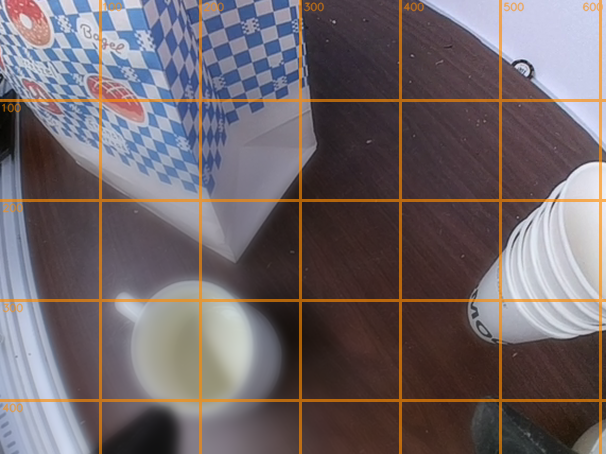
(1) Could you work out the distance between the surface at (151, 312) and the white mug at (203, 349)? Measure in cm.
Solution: 7.3 cm.
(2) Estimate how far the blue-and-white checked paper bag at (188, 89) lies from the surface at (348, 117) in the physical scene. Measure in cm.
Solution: 24.8 cm.
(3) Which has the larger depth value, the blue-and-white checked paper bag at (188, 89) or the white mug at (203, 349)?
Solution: The white mug.
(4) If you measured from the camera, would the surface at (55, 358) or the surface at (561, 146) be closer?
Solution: The surface at (55, 358).
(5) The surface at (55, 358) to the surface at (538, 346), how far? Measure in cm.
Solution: 48.1 cm.
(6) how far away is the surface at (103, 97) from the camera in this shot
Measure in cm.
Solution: 20.0 cm.
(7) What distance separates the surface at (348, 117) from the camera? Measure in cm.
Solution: 40.1 cm.
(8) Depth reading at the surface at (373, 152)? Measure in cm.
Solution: 37.7 cm.
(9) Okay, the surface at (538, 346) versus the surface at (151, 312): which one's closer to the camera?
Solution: The surface at (151, 312).
